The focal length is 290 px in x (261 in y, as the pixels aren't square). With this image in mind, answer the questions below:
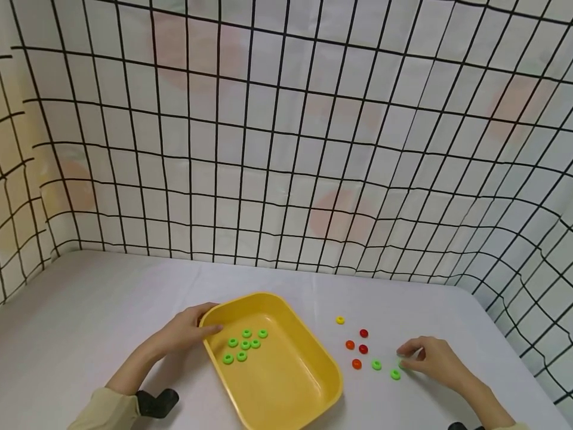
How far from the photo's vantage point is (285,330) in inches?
21.20

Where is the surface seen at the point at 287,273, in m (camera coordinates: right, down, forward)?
(0.004, 0.162, 0.716)

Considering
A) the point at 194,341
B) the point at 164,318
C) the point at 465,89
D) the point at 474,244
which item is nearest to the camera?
the point at 194,341

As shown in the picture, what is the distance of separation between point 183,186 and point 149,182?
0.068m

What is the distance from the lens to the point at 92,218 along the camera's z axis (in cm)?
65.6

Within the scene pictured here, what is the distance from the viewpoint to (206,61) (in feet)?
1.614

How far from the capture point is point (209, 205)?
25.02 inches

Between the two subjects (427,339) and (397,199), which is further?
(397,199)

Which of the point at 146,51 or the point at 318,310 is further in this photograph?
the point at 318,310

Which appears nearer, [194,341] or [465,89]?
[194,341]

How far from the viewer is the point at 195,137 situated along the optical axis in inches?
22.06

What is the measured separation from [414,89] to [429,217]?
30.3 centimetres

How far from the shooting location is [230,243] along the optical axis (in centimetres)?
69.0

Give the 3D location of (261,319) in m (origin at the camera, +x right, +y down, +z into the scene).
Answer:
(-0.047, 0.222, 0.553)

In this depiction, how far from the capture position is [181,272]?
663 mm

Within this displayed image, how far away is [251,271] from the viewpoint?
708mm

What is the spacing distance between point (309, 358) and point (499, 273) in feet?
1.797

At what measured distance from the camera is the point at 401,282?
28.98 inches

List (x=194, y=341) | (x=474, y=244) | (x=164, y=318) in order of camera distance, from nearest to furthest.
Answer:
1. (x=194, y=341)
2. (x=164, y=318)
3. (x=474, y=244)

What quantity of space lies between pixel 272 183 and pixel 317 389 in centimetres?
41.9

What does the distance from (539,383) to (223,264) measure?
69.5 cm

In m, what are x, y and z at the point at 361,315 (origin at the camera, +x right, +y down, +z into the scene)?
(0.163, 0.242, 0.615)

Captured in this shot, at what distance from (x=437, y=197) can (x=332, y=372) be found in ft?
1.444
